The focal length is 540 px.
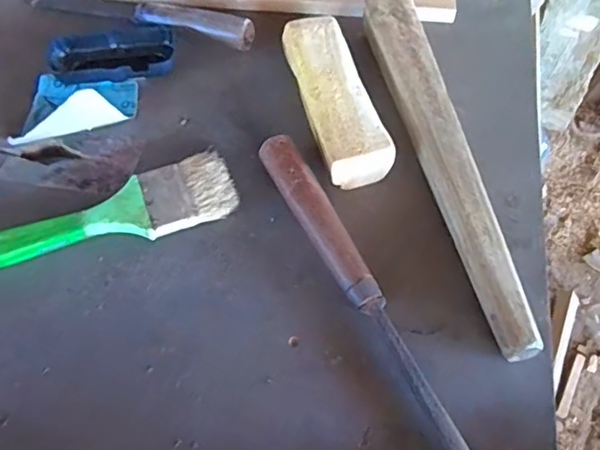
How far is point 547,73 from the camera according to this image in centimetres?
114.2

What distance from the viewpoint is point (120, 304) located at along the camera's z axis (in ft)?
1.336

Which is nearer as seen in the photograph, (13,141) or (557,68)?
(13,141)

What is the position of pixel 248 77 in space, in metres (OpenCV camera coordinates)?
(-0.046, -0.140, 0.527)

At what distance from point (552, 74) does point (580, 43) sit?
3.61 inches

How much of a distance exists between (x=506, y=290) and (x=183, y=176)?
265mm

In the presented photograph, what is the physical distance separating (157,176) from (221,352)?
156 millimetres

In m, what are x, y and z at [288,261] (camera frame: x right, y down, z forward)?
(-0.007, 0.028, 0.420)

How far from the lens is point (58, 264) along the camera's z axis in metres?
0.427

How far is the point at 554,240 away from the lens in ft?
4.080

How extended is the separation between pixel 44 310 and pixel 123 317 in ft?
0.183

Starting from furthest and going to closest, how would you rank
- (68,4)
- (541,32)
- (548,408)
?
(541,32) → (68,4) → (548,408)

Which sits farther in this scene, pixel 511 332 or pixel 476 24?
pixel 476 24

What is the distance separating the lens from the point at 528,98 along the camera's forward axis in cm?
49.2

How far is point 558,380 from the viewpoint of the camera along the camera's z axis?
1.067m

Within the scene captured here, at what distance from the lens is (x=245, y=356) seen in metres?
0.384

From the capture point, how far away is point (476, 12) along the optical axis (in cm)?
56.5

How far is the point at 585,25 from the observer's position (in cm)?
103.1

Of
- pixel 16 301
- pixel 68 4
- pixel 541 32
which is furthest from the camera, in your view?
pixel 541 32

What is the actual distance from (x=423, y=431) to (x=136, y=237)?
0.830 feet

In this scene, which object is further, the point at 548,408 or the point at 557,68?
the point at 557,68

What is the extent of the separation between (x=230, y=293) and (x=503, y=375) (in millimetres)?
205

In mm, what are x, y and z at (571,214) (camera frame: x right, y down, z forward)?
(678, -27, 1275)
